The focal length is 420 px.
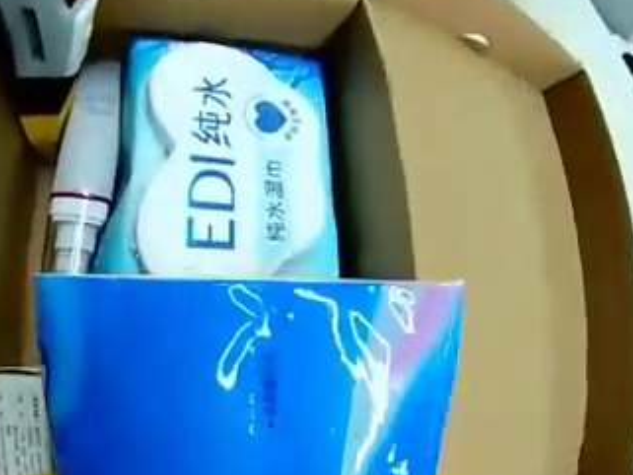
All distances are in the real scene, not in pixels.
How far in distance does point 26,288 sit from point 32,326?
0.019 metres

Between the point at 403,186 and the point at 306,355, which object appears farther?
the point at 403,186

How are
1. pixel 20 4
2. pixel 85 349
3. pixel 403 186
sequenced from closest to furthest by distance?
1. pixel 85 349
2. pixel 20 4
3. pixel 403 186

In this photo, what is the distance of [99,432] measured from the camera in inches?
2.46

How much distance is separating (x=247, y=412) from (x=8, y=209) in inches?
5.92

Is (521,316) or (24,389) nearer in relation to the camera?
(24,389)

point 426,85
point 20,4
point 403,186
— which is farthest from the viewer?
point 426,85

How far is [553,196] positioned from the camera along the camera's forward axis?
213mm

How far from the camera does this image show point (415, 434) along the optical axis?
76 millimetres

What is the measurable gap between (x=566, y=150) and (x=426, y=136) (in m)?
0.134

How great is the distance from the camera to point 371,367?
73 millimetres

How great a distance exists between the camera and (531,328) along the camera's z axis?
17.5cm

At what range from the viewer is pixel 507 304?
0.168 m

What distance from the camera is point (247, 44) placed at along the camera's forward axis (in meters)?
0.192

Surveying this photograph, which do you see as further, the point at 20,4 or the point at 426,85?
the point at 426,85

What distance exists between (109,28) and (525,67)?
9.27 inches

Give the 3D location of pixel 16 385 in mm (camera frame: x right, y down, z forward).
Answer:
(-98, 48, 105)

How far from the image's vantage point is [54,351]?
0.216ft

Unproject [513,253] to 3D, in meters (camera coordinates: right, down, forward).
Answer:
(0.092, 0.004, 0.178)

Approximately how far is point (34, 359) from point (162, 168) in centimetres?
11.5

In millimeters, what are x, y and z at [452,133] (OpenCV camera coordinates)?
(62, -47, 175)

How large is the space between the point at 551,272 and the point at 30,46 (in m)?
0.252

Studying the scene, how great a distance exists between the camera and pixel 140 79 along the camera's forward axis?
16.0cm
